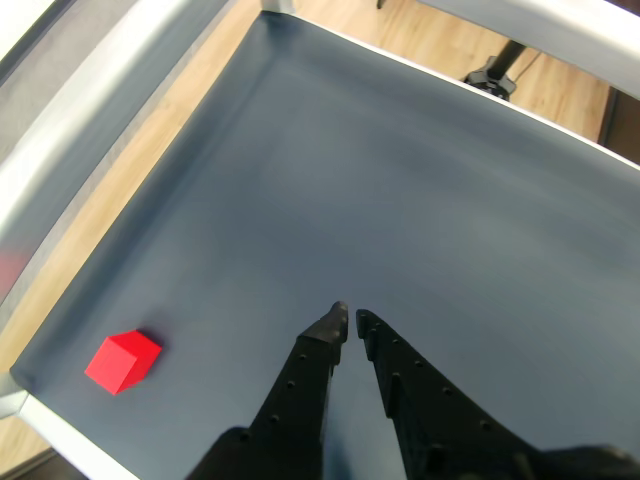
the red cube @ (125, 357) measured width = 4.1 centimeters.
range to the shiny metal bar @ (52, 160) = 14.9 centimeters.
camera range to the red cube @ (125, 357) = 18.1 centimeters.
